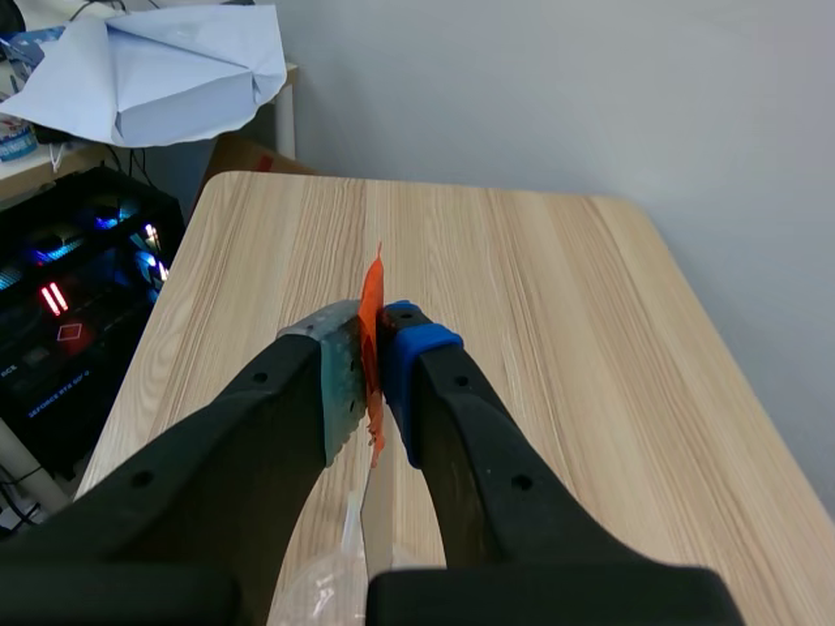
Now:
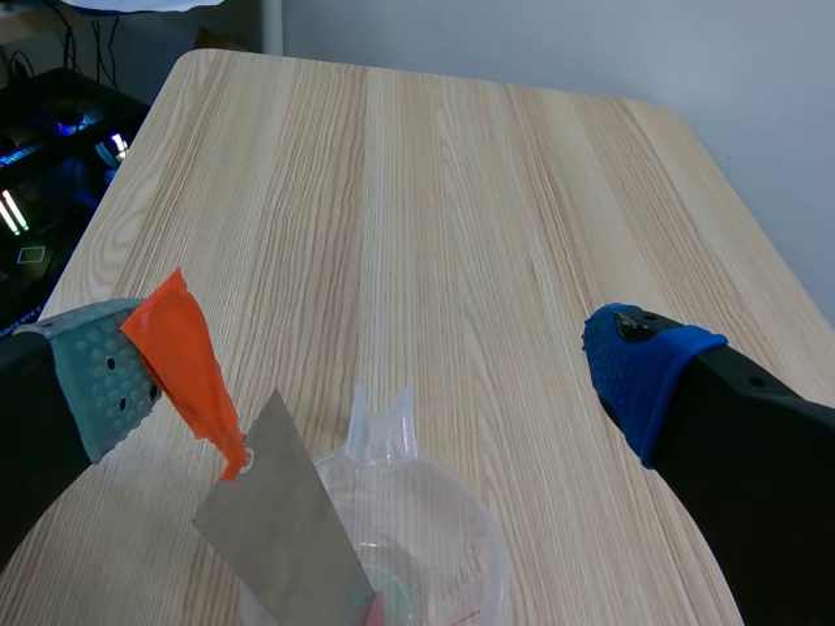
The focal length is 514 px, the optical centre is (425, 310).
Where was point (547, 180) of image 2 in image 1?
[520, 282]
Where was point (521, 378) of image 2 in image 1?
hidden
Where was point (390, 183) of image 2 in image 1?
[385, 292]
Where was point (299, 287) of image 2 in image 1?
hidden
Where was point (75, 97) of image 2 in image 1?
[112, 193]
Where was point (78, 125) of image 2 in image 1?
[115, 219]
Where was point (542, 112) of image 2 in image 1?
[518, 215]
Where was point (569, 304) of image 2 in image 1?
[534, 399]
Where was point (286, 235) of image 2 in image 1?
hidden
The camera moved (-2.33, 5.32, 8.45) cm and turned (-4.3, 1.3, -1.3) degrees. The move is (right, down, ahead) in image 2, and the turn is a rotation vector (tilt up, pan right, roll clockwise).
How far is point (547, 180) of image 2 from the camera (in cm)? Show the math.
Same point in image 1: (520, 282)
Lens distortion: small
Without the rotation = (520, 282) rotated by (4.3, -1.3, 1.3) degrees = (510, 245)
Shift in y = 245 − 180 = 65 px
Pixels from centre = 245 − 310 = -65 px
Depth = (focal length × move down − pixels from centre × move ahead) ÷ shift = (514 × 5.32 − (-65) × 8.45) ÷ 65 = (2734.48 − (-549.25)) ÷ 65 = 3283.73 ÷ 65 = 50.5 cm
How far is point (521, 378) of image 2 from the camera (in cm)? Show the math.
Same point in image 1: hidden, so can't triangulate
Estimated depth ≈ 34.7 cm
